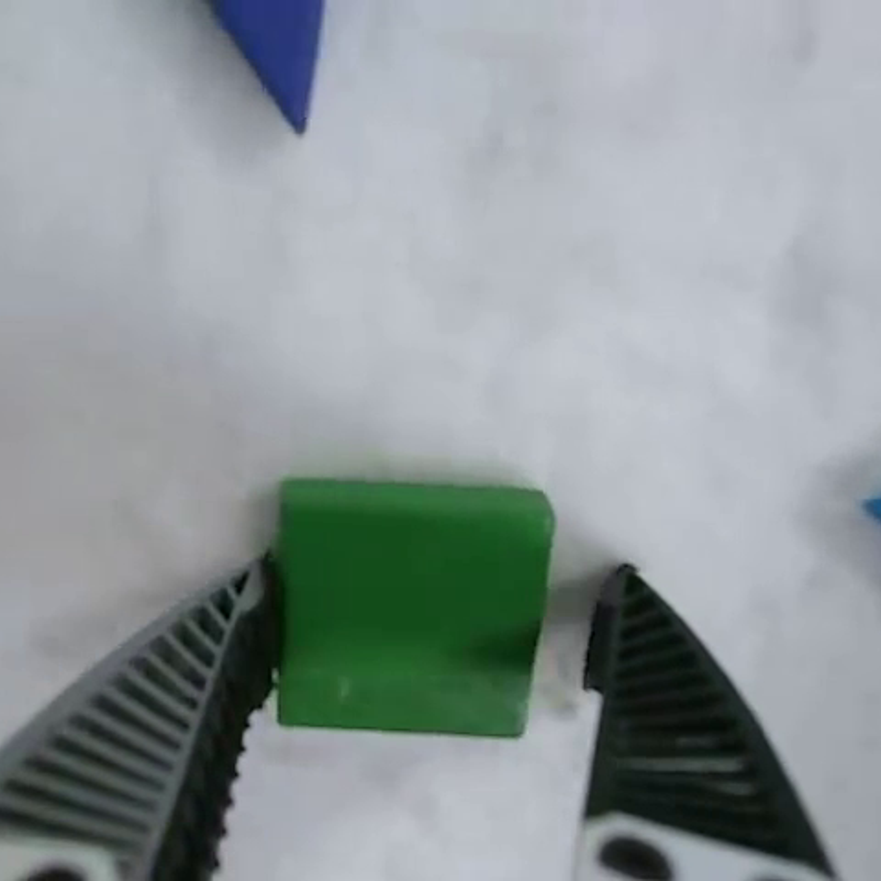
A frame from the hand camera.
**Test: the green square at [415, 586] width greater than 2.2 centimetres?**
yes

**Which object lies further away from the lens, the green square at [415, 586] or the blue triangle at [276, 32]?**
the green square

